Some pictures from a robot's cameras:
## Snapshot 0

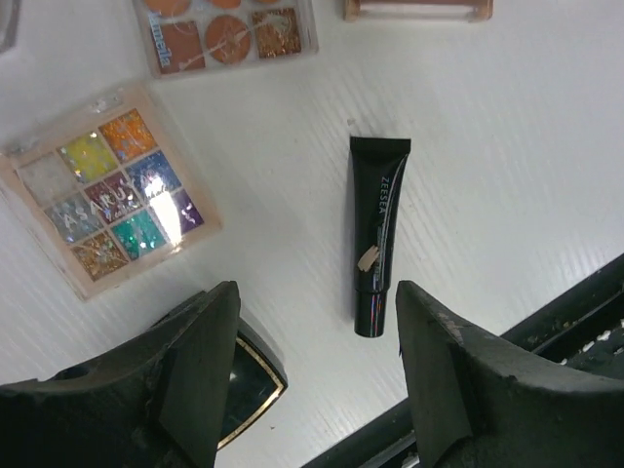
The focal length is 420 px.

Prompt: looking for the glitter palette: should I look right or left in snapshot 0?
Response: left

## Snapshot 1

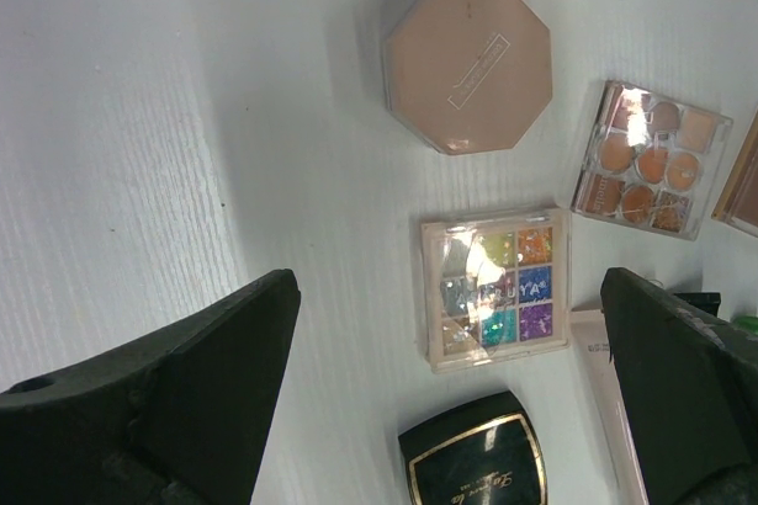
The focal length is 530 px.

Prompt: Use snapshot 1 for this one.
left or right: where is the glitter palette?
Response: right

